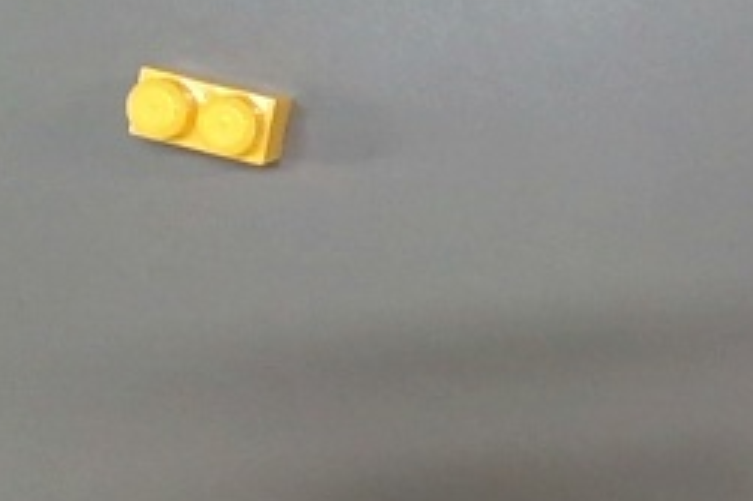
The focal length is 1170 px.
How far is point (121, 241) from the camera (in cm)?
56.6
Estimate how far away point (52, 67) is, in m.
0.55
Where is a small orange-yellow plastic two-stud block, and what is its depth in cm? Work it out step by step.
Position in the image: (235, 124)
Edges: (127, 99), (282, 134)
Apparent size = sqrt((282 - 127)**2 + (134 - 99)**2) = 159 px
True size ~ 6.9 cm
Depth = focal length * true size / apparent size = 1170 * 6.9 / 159 = 50.8 cm
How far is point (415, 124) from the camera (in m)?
0.55
